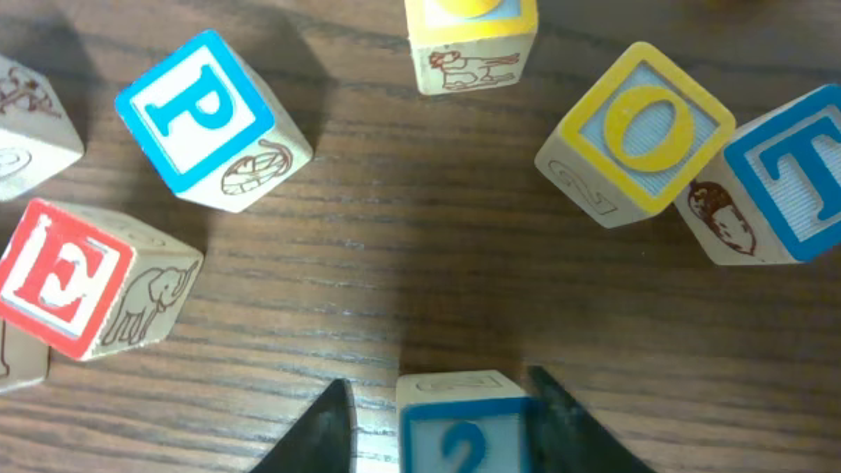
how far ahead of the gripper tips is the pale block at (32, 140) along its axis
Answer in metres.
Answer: Still 0.049 meters.
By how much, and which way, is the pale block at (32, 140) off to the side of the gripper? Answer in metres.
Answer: Maybe 0.106 meters left.
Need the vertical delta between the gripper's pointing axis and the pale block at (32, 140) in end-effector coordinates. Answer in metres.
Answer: Roughly 0.048 meters up.
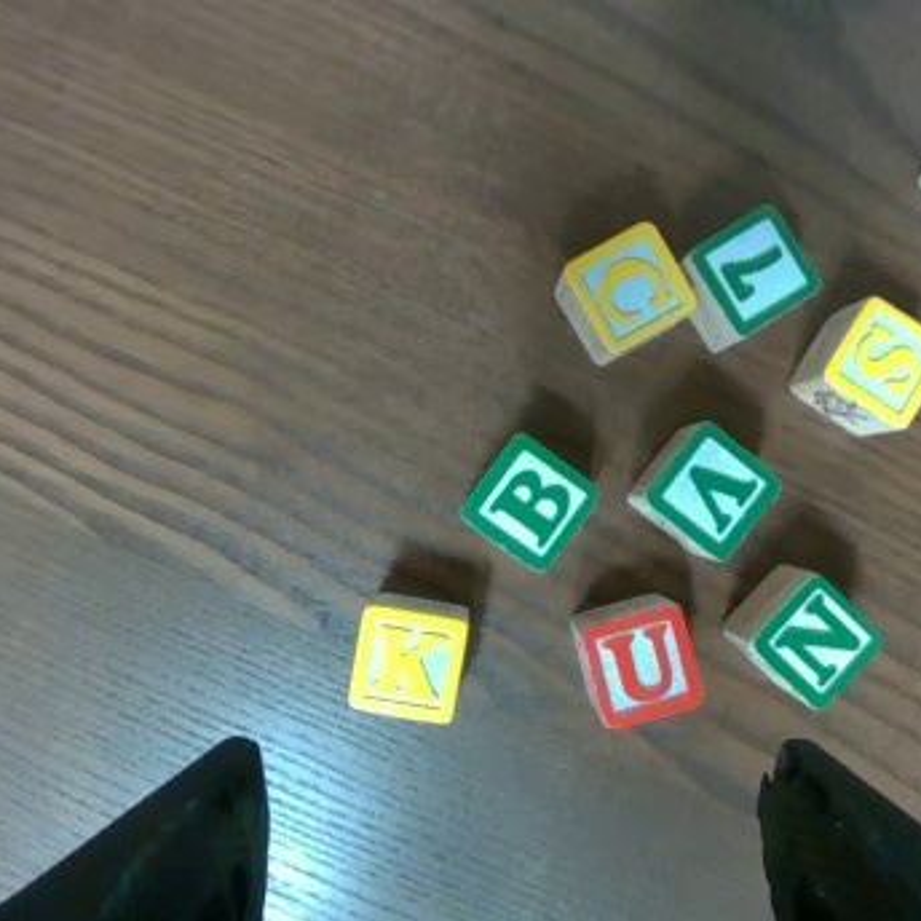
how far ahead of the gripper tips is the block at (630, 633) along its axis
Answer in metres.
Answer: Still 0.134 meters.
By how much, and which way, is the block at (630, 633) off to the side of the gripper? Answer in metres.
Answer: Maybe 0.035 meters right.
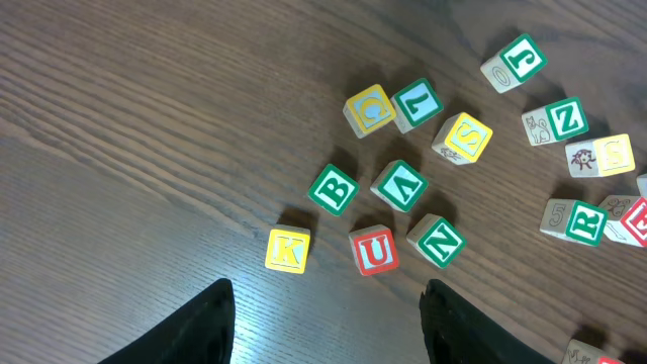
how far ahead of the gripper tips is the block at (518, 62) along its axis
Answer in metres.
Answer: Still 0.201 meters.
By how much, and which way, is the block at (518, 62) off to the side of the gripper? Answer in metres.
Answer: Maybe 0.151 meters right.
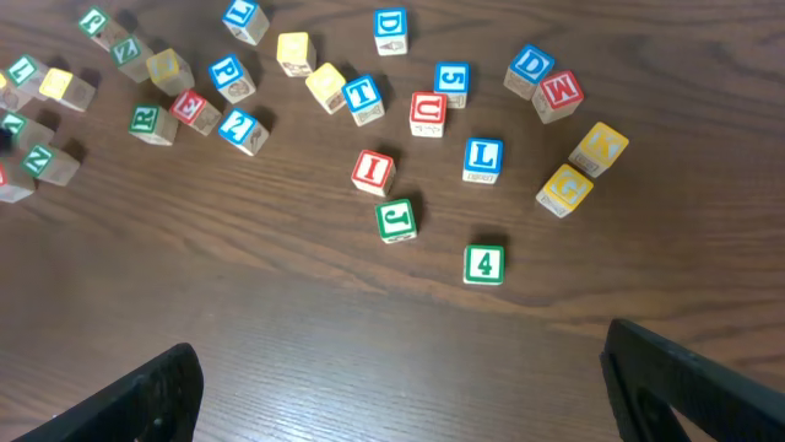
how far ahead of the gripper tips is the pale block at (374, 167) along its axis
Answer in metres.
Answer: Still 0.266 meters.
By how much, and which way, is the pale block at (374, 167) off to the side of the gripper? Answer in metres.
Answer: Maybe 0.014 meters left.
